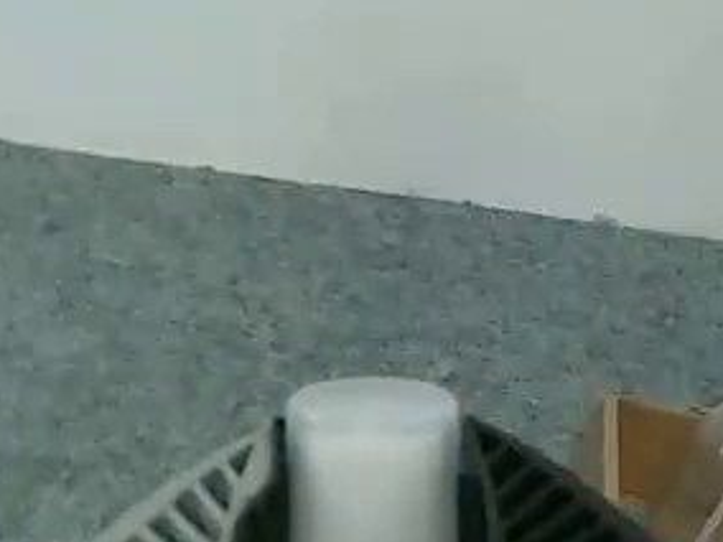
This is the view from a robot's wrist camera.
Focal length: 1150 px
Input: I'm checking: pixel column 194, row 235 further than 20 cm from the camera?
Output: Yes.
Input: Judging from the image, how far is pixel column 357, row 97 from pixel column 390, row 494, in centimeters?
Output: 38.1 cm.
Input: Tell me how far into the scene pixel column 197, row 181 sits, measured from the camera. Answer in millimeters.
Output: 476 mm.
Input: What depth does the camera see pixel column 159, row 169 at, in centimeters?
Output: 47.8 cm.
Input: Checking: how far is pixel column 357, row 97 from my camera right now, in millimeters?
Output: 494 mm.
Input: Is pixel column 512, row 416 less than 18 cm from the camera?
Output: No.
